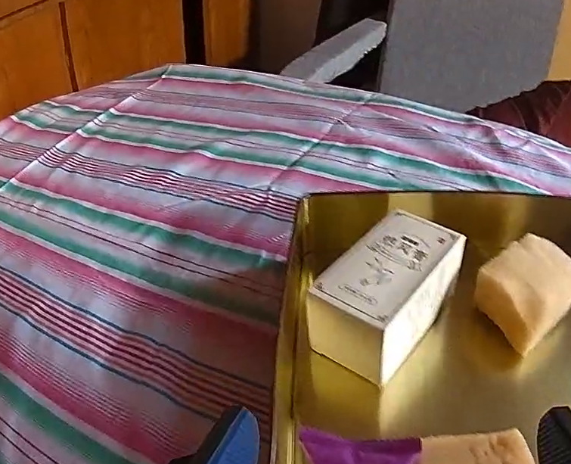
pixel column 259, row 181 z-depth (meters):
0.44
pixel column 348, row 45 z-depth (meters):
0.85
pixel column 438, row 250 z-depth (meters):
0.27
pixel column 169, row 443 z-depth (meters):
0.24
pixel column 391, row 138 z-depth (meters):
0.49
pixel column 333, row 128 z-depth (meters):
0.51
